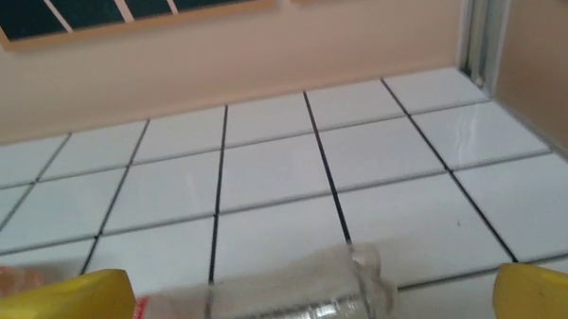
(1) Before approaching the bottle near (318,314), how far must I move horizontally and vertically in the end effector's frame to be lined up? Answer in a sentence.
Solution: The in-plane displacement from the gripper axis to the bottle near (318,314) amounts to 0.7 centimetres right and 11.9 centimetres down.
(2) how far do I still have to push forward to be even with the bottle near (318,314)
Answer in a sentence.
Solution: The remaining forward travel before the fingers are even with the bottle near (318,314) is 8.9 centimetres.
